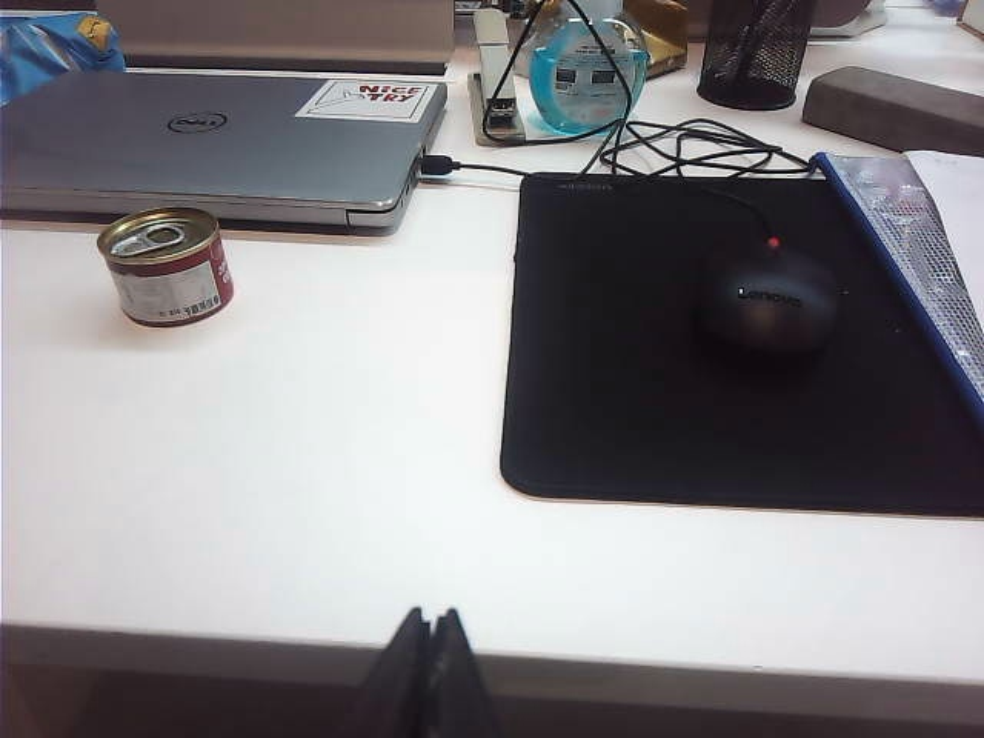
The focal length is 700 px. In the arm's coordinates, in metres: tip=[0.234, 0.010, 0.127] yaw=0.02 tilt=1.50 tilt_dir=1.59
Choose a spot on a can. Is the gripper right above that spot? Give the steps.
Can: pixel (165, 257)
Spot straight below the gripper: below the image
Error right in the image ≈ -0.149 m
Error up in the image ≈ 0.235 m
Image right, in the arm's axes = (cos(yaw), sin(yaw)) = (cos(0.02), sin(0.02)) = (1.000, 0.020)
Image up, in the arm's axes = (-sin(yaw), cos(yaw)) = (-0.020, 1.000)
Move = error right * image right + error up * image up = -0.149 * (1.000, 0.020) + 0.235 * (-0.020, 1.000) = (-0.154, 0.232) m
Goal = tip + move = (0.234, 0.010) + (-0.154, 0.232) = (0.080, 0.242) m
Distance to move = sqrt((-0.154)^2 + 0.232^2) = 0.278 m
Lined up (within 0.02 m)? 0.278 >= 0.02, so no
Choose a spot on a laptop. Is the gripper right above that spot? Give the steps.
Laptop: pixel (268, 149)
Spot straight below the gripper: below the image
Error right in the image ≈ -0.150 m
Error up in the image ≈ 0.400 m
Image right, in the arm's axes = (cos(yaw), sin(yaw)) = (cos(0.02), sin(0.02)) = (1.000, 0.020)
Image up, in the arm's axes = (-sin(yaw), cos(yaw)) = (-0.020, 1.000)
Move = error right * image right + error up * image up = -0.150 * (1.000, 0.020) + 0.400 * (-0.020, 1.000) = (-0.158, 0.397) m
Goal = tip + move = (0.234, 0.010) + (-0.158, 0.397) = (0.076, 0.407) m
Distance to move = sqrt((-0.158)^2 + 0.397^2) = 0.427 m
Lined up (within 0.02 m)? 0.427 >= 0.02, so no
